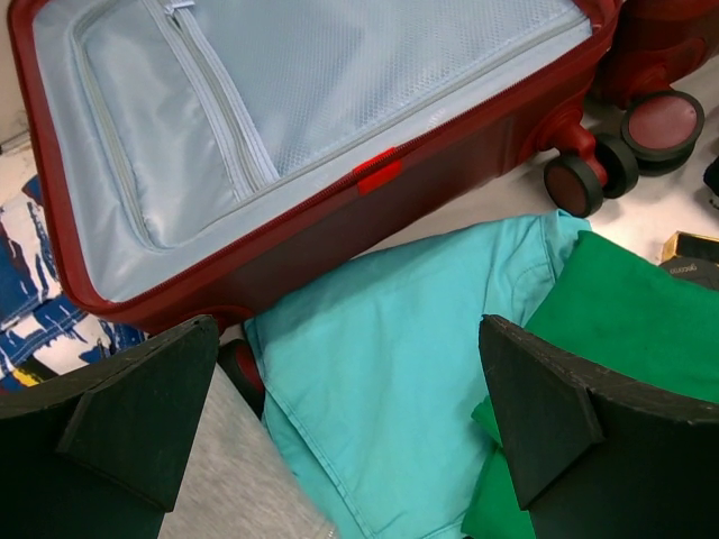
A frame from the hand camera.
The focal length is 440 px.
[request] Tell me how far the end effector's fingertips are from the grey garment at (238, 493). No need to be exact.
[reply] 0.17 m
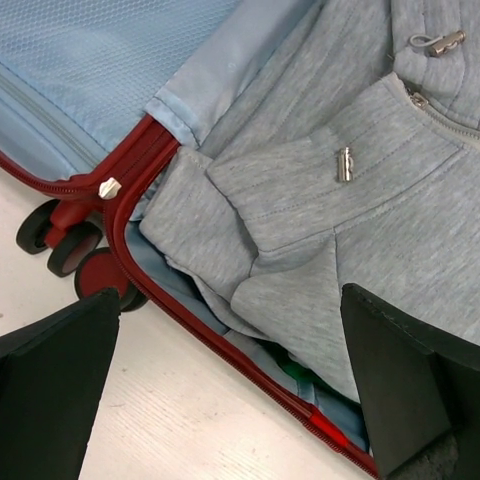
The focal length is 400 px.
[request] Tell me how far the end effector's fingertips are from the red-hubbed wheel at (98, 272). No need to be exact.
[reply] 0.22 m
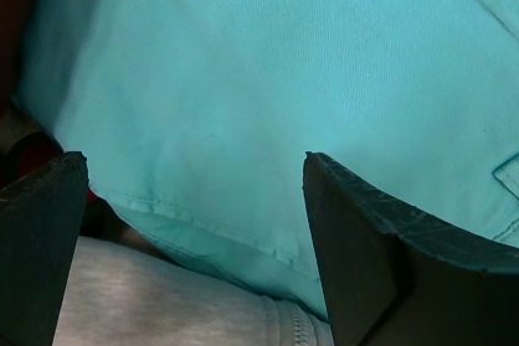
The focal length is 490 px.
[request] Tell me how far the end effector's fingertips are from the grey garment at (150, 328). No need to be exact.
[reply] 0.09 m
